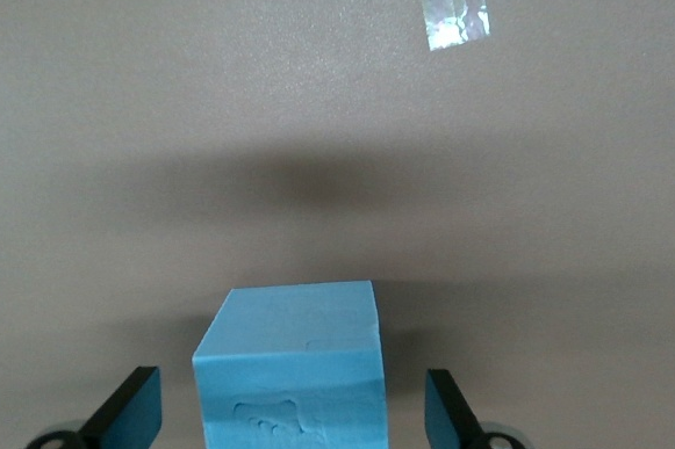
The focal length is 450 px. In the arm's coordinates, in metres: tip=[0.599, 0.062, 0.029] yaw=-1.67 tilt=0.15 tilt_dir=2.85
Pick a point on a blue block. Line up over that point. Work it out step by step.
Blue block: pixel (287, 359)
Going straight down, the gripper lands at: (294, 378)
Offset right in the image ~ 0.000 m
Offset up in the image ~ 0.021 m
Image right, in the arm's axes = (cos(yaw), sin(yaw)) = (cos(-1.67), sin(-1.67)) = (-0.099, -0.995)
Image up, in the arm's axes = (-sin(yaw), cos(yaw)) = (0.995, -0.099)
Move = offset right * image right + offset up * image up = 0.000 * (-0.099, -0.995) + 0.021 * (0.995, -0.099) = (0.021, -0.002) m
Target = tip + move = (0.599, 0.062) + (0.021, -0.002) = (0.620, 0.060) m
Distance to move = sqrt(0.021**2 + (-0.002)**2) = 0.021 m
Lined up to begin with (within 0.02 m)? 0.021 >= 0.02, so no
